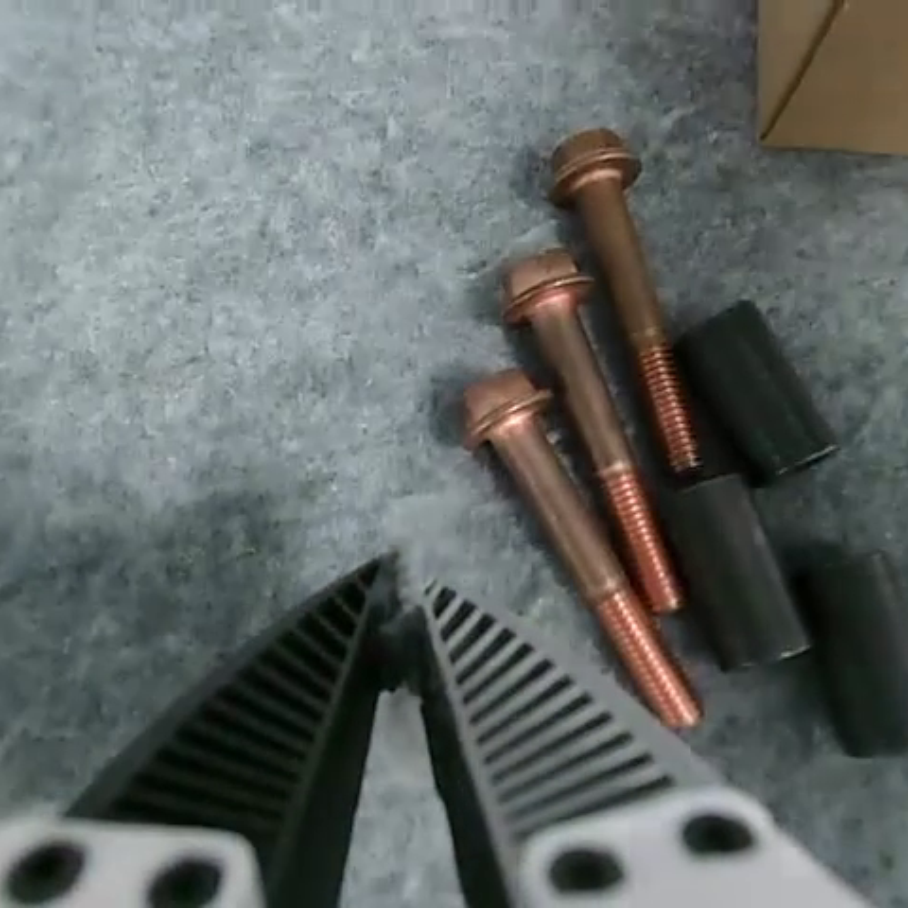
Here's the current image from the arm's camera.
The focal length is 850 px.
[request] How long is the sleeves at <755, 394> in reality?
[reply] 33 mm
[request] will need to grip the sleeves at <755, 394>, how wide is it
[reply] 17 mm
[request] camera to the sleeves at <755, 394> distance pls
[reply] 159 mm
